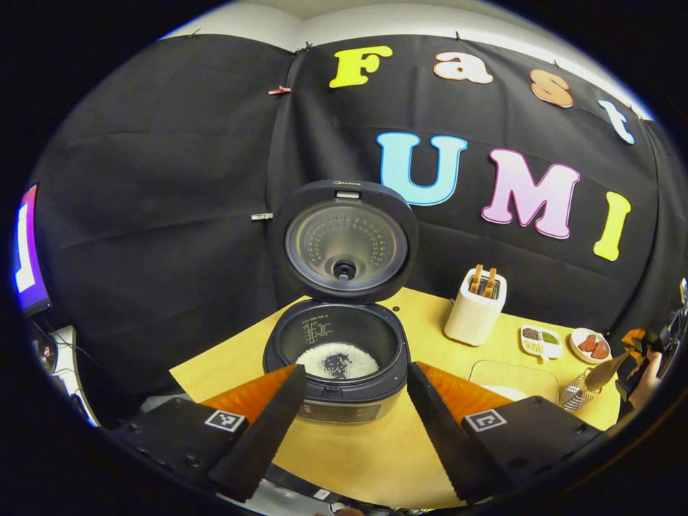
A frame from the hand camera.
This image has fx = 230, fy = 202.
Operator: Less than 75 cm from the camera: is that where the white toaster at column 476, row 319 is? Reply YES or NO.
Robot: YES.
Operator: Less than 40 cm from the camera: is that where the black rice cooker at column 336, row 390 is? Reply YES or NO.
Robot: YES.
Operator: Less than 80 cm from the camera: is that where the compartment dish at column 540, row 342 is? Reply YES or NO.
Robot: YES.
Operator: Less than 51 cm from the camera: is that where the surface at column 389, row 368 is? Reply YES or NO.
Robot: YES.
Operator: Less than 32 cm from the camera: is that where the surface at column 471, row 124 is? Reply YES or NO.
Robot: NO.
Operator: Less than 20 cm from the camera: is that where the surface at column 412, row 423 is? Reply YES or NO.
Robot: NO.
